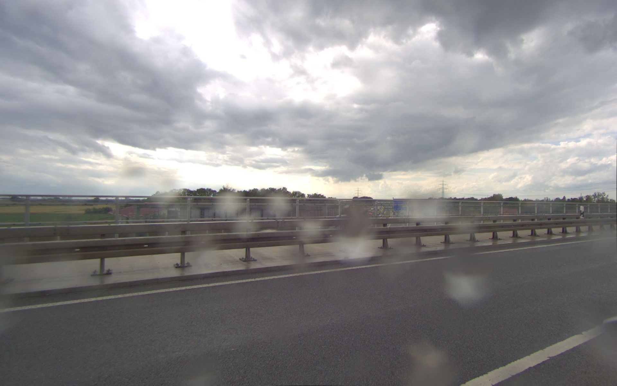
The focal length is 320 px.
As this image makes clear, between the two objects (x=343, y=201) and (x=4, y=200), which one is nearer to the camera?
(x=4, y=200)

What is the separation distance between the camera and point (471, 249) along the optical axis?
29.9 ft

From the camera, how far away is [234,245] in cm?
642

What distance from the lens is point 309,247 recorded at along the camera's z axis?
8181 mm

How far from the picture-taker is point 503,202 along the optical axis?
17671 millimetres

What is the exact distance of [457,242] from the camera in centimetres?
960

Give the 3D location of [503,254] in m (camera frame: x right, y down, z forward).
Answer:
(5.08, 1.49, 8.37)

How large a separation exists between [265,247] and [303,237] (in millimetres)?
1237

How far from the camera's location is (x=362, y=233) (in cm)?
808

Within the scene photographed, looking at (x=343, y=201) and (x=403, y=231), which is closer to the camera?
(x=403, y=231)

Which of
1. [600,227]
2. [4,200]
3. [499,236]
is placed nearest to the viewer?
[4,200]

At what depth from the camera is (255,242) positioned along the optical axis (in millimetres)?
6647

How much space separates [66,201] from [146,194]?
1.77 metres

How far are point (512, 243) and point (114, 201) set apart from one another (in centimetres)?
1219

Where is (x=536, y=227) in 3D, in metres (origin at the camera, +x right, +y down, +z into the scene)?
(10.58, 1.46, 14.81)

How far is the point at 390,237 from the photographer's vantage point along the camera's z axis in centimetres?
1039

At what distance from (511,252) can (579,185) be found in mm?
9062

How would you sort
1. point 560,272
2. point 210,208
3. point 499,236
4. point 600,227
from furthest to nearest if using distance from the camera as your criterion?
point 210,208 > point 600,227 > point 499,236 > point 560,272

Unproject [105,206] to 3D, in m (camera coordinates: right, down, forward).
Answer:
(-5.32, 0.29, 8.20)

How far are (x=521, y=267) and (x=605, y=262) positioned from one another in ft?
7.97

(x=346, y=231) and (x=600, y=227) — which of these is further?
(x=600, y=227)

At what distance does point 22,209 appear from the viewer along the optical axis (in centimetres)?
747

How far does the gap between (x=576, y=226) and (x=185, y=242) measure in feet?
61.0
